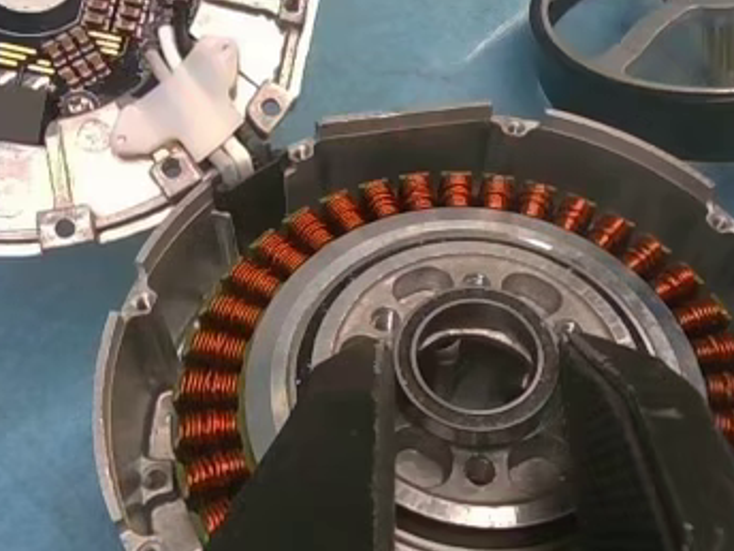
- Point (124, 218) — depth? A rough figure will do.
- 12 centimetres.
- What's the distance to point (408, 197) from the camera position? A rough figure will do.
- 13 centimetres.
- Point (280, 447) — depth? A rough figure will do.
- 8 centimetres.
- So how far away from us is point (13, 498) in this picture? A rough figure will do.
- 13 centimetres.
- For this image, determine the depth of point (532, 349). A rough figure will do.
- 11 centimetres.
